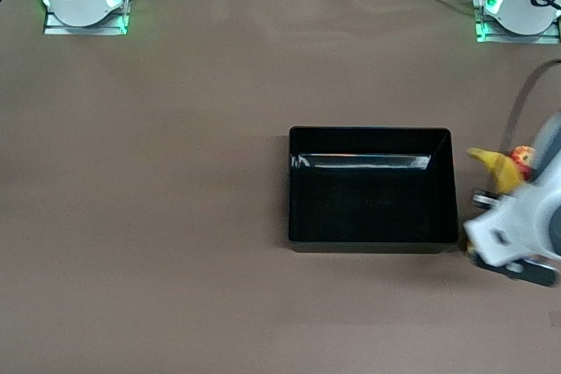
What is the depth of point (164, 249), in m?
1.090
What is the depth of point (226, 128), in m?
1.181
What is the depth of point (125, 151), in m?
1.162
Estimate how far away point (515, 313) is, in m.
1.049
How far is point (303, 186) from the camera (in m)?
1.136
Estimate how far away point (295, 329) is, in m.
1.037
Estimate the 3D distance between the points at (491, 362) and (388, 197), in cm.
37.9
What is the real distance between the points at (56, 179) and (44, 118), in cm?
15.6
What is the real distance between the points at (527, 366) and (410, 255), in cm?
30.0
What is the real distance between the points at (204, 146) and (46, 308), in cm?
45.7
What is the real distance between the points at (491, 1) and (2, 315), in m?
1.265
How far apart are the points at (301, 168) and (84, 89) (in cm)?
52.8
